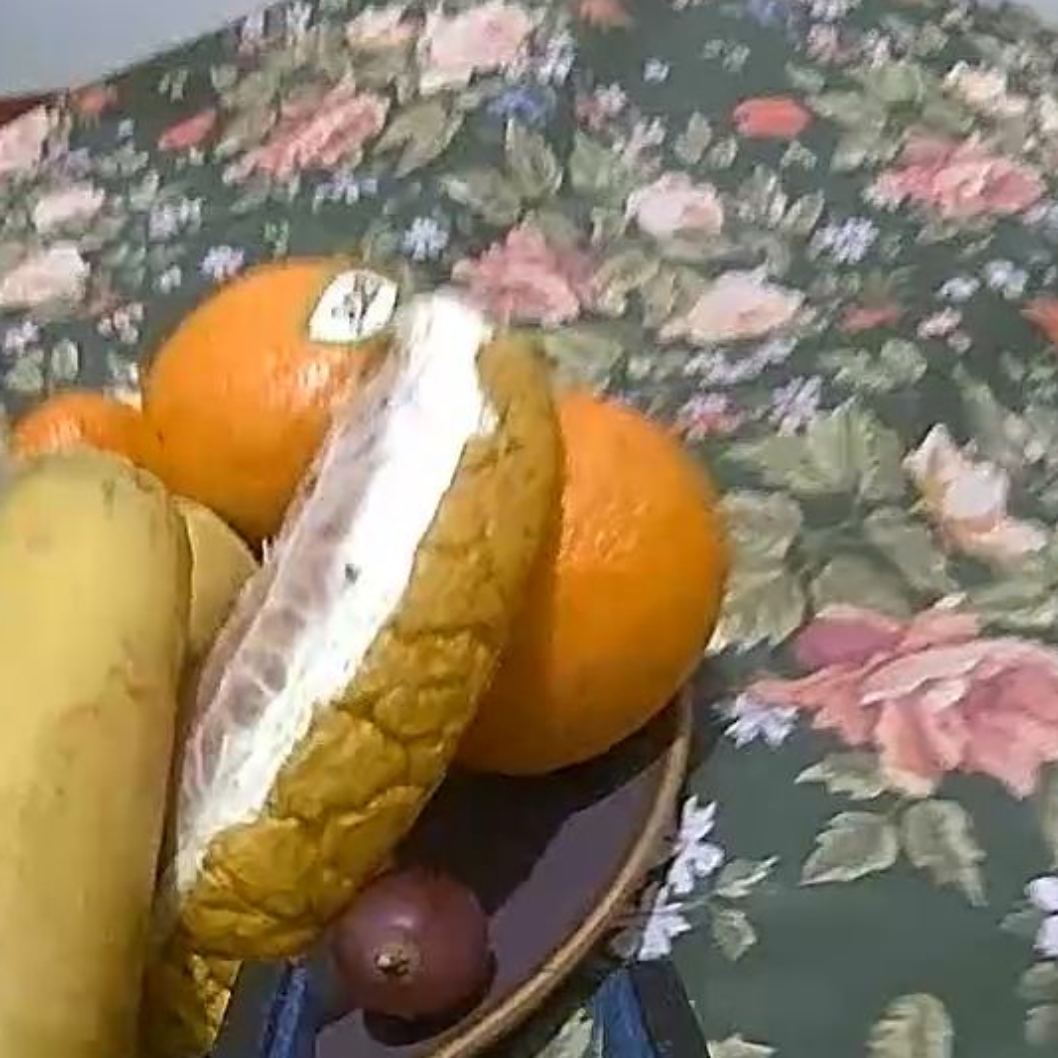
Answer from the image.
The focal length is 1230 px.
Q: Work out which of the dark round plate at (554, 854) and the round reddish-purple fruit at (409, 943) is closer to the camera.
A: The round reddish-purple fruit is in front.
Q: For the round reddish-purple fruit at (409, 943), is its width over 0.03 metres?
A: nope
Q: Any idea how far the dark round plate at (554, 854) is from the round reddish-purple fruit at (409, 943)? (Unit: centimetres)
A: About 3.6 centimetres, straight-line.
